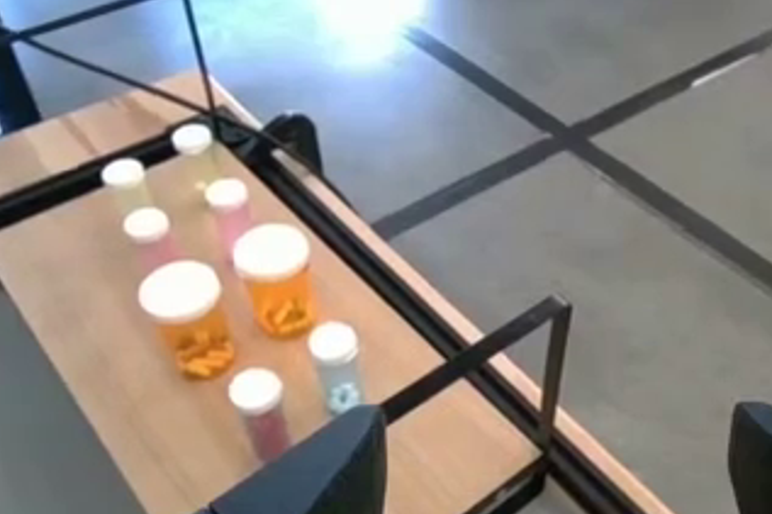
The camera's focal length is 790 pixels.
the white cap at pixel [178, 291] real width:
4.5 cm
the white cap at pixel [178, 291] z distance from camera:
45.8 cm
